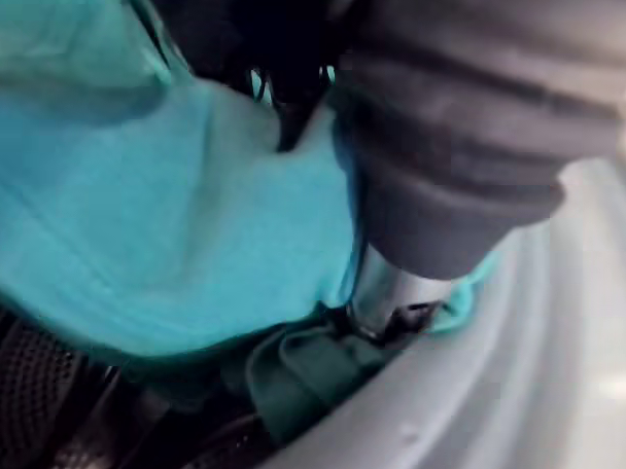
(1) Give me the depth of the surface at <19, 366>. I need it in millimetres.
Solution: From the lens, the surface at <19, 366> is about 80mm away.
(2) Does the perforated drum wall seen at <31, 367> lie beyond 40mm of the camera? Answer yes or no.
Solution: yes
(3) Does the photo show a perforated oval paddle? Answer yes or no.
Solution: no
